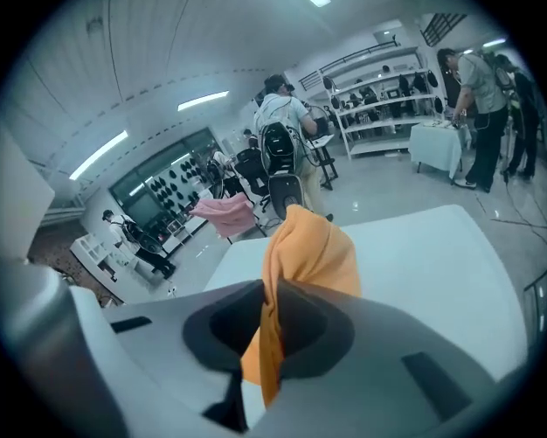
### Can you tell if the spot at (x=179, y=141) is closer to the camera than the spot at (x=182, y=262)?
no

### Depth of the spot at (x=163, y=275) from the viewer, in m?
around 2.36 m

### Which of these two is further from the camera: the spot at (x=356, y=172), the spot at (x=197, y=255)?
the spot at (x=197, y=255)

### Find out if the spot at (x=162, y=282) is farther than 1 m from the camera
yes

### From the camera, how far is the spot at (x=384, y=140), in m?
around 2.14 m

